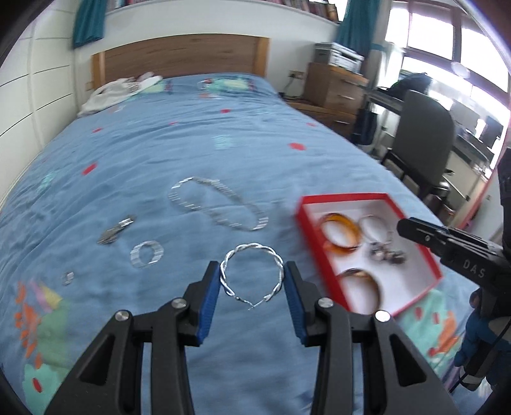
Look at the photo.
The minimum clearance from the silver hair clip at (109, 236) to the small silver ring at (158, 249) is 0.037m.
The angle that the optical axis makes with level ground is 42 degrees.
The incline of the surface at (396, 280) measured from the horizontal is 2 degrees.
